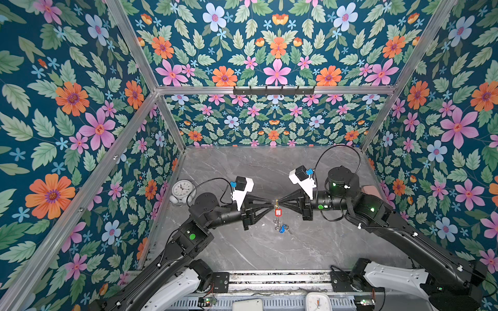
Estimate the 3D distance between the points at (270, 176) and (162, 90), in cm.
71.3
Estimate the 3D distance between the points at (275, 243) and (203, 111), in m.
0.784
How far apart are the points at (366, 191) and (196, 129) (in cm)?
102.5
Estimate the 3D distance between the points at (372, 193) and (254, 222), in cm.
73.1
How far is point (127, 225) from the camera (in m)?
0.796
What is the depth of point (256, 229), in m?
0.897
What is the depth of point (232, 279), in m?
0.766
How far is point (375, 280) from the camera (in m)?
0.609
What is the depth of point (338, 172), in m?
0.486
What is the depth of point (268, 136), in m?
1.203
